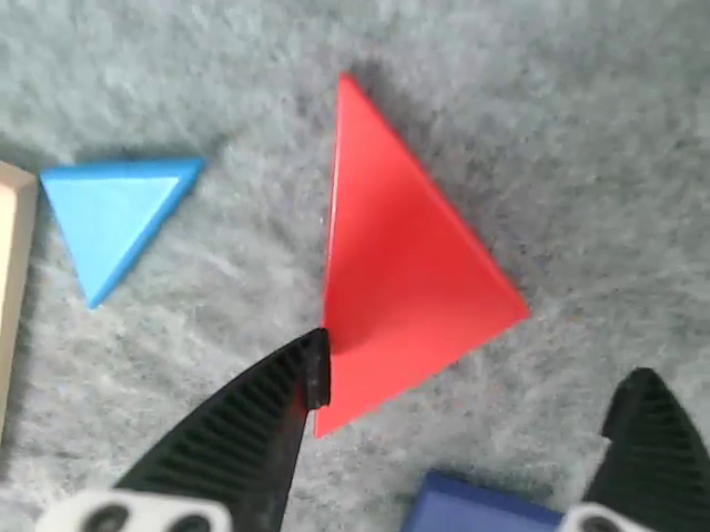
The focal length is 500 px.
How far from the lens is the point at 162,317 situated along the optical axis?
0.436ft

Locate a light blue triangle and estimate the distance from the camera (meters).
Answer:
(112, 212), 0.108 meters

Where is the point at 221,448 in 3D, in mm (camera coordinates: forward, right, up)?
(87, -25, -32)

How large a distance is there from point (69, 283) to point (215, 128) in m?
0.059

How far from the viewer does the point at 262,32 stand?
0.327 ft

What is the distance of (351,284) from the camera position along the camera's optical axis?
119 millimetres

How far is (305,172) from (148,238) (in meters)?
0.039

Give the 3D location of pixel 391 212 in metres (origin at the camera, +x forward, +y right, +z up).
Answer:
(0.109, 0.005, 0.012)

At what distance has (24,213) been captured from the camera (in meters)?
0.114

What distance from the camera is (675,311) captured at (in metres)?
0.127

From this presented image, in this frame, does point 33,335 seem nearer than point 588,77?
No

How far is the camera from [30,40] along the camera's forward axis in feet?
0.334

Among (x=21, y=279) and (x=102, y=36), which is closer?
(x=102, y=36)

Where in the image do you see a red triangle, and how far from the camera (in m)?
(405, 261), 0.115 m

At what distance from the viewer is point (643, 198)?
114mm

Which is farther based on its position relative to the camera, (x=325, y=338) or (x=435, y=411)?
(x=435, y=411)

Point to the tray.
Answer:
(9, 255)

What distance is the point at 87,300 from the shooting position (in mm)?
121

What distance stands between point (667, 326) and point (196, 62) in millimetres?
128
